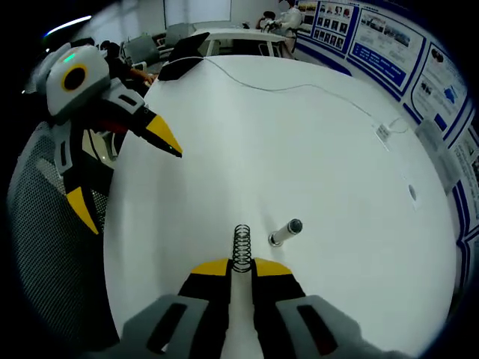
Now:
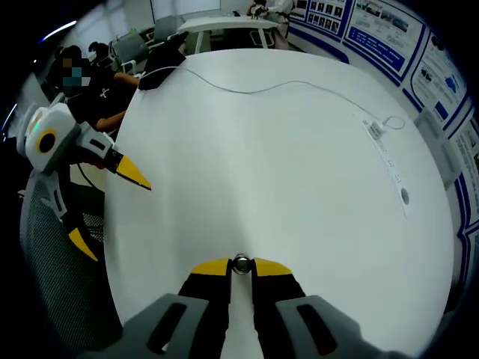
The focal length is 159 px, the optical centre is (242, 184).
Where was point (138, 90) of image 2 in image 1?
[157, 80]
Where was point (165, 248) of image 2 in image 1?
[184, 223]
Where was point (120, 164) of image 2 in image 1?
[151, 123]
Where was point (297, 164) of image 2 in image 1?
[318, 150]
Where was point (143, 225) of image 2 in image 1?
[158, 198]
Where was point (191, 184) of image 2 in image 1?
[217, 158]
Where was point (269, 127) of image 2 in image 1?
[290, 118]
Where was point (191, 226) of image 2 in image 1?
[217, 199]
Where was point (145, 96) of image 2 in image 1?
[164, 85]
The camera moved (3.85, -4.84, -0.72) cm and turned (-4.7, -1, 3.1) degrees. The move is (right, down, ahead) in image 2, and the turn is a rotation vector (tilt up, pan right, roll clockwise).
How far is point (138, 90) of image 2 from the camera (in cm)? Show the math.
Match in image 1: (157, 80)
Lens distortion: too large to triangulate
Depth ≈ 32.4 cm
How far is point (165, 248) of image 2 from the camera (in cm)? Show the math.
Match in image 1: (184, 223)
Lens distortion: too large to triangulate
Depth ≈ 17.3 cm
